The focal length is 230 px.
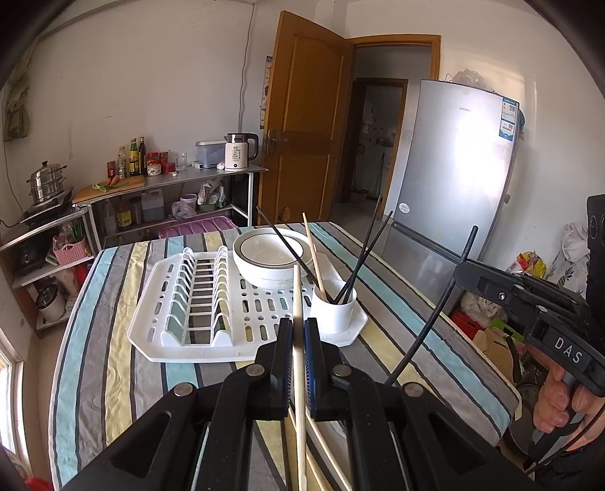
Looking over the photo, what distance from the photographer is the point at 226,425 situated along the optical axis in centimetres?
5.3

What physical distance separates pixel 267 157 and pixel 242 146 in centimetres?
27.1

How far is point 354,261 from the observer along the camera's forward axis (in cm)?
57.8

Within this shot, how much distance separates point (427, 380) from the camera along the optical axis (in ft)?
0.966

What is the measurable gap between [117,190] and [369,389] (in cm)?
131.0

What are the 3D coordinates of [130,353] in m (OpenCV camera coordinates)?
(-0.260, 0.136, 0.267)

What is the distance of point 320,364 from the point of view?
8.2 centimetres

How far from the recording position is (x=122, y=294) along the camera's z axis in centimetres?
36.6

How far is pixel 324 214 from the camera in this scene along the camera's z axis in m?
2.149

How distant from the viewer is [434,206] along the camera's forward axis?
2.969 ft

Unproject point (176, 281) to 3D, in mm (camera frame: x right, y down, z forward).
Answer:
(-240, 33, 407)

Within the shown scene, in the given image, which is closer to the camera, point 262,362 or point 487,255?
point 262,362

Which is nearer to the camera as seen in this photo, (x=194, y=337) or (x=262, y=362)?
(x=262, y=362)

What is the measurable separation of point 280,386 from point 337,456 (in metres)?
0.221

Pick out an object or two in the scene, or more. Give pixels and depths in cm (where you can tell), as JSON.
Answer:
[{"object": "pale wooden chopstick", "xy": [300, 396]}, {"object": "white cup", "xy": [335, 308], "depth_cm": 32.7}, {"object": "white dish rack", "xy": [197, 302], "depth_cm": 38.2}, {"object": "striped table", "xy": [113, 302], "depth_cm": 34.3}]

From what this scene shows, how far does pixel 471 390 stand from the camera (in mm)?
269

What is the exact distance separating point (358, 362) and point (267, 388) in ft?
0.939

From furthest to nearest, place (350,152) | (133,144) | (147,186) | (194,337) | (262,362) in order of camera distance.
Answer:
(350,152)
(133,144)
(147,186)
(194,337)
(262,362)
